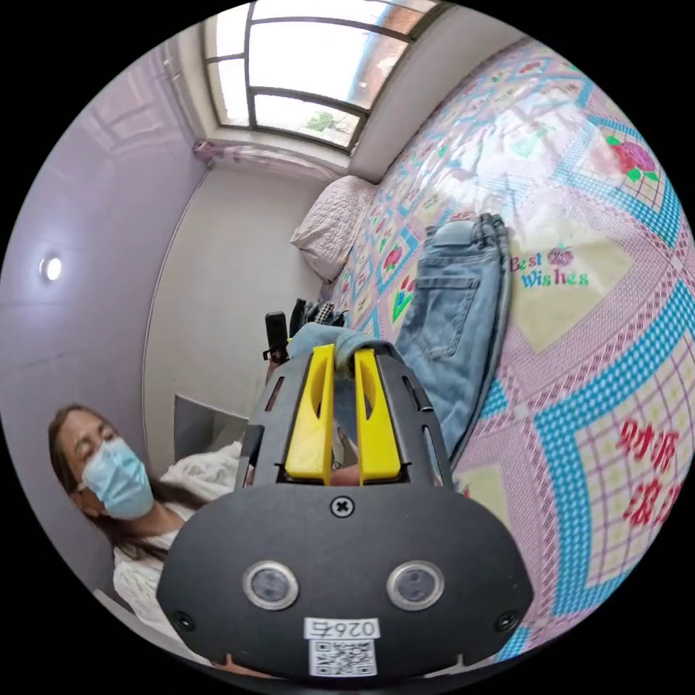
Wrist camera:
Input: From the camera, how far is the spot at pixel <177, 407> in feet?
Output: 6.5
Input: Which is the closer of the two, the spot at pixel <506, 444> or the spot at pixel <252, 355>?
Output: spot at pixel <506, 444>
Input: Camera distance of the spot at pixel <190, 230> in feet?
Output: 5.1
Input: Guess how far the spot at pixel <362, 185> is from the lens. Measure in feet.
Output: 4.8
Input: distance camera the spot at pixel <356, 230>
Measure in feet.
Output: 5.1
